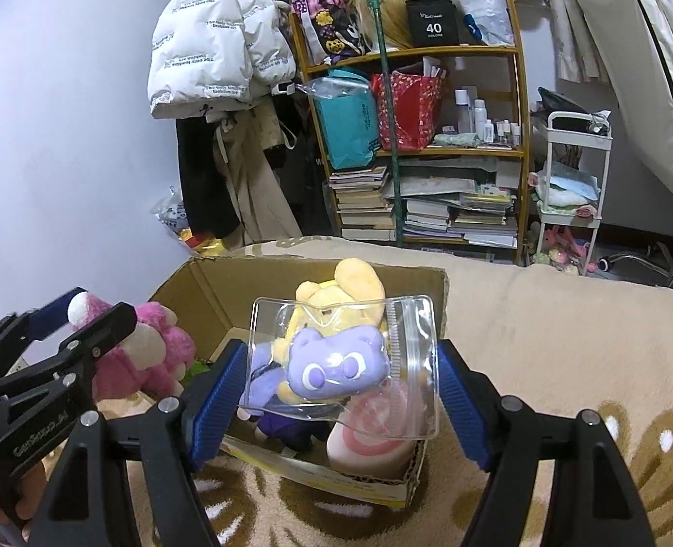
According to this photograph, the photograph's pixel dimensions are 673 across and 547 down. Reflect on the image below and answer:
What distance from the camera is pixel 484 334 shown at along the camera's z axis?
0.280 metres

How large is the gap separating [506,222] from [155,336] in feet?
3.449

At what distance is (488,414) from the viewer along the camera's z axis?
0.226ft

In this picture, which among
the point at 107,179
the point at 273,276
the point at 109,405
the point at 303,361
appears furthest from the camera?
the point at 107,179

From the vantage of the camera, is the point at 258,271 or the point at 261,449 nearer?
the point at 261,449

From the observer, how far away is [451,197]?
0.942 meters

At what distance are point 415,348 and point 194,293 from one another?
0.255 meters

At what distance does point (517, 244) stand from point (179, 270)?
39.83 inches

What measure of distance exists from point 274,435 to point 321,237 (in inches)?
15.79

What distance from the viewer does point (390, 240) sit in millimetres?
1078

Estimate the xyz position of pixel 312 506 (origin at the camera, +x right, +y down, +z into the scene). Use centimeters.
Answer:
(-1.9, 18.0, 17.9)

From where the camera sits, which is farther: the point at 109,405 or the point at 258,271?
the point at 109,405

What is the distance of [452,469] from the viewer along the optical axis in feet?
0.594

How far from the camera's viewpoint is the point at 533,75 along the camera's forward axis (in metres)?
0.738

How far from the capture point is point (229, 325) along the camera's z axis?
341 mm

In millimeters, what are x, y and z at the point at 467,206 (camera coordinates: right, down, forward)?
(440, -223, 921)

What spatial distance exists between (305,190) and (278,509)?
108.8 cm

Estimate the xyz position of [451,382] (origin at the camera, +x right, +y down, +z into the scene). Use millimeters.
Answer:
(38, 36, 90)

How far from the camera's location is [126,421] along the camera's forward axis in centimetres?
6.5

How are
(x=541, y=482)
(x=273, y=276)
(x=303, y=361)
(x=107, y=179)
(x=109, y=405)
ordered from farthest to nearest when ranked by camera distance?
1. (x=107, y=179)
2. (x=109, y=405)
3. (x=273, y=276)
4. (x=541, y=482)
5. (x=303, y=361)

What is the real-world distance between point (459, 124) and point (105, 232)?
132.6cm

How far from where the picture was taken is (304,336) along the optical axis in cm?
11.5

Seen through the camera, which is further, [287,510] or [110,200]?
[110,200]
